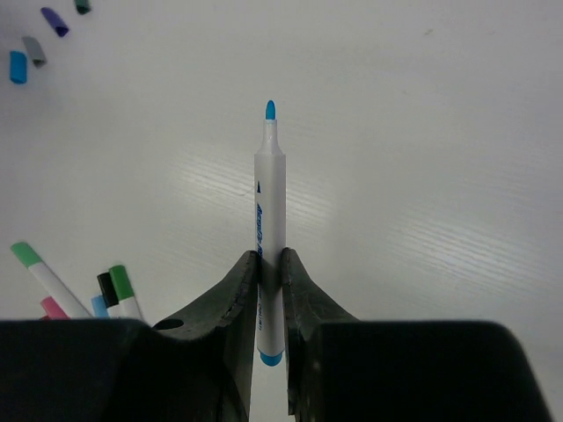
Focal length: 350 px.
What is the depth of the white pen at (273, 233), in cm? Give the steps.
Real span ≈ 1.2 cm
Endpoints: (256, 233), (285, 233)
Apparent span = 285 - 256 = 29 px
Distance = focal length · real span / apparent span = 350 · 1.2 / 29 = 14.5 cm
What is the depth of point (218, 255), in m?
0.284
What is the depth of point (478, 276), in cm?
24.3
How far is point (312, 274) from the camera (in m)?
0.267
